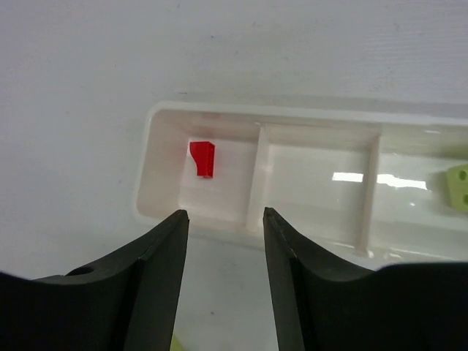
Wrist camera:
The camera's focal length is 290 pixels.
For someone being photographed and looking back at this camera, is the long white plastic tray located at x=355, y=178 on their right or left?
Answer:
left
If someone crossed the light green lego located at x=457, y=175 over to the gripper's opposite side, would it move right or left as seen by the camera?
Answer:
left
